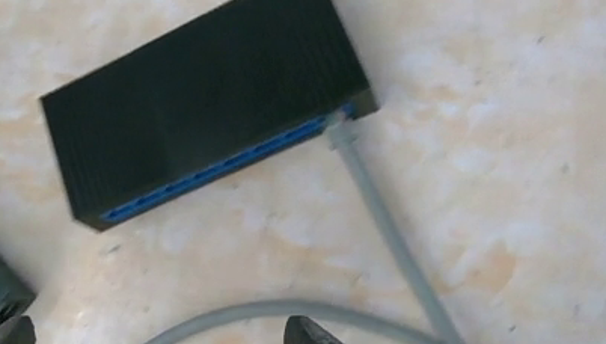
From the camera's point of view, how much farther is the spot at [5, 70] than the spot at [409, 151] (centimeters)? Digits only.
5.1
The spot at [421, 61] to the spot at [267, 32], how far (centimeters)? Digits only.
6.7
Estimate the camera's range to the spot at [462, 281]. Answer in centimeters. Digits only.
27.0
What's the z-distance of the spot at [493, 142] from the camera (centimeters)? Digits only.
28.3
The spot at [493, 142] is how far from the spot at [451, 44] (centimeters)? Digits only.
4.6
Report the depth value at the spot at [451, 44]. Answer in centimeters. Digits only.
29.7
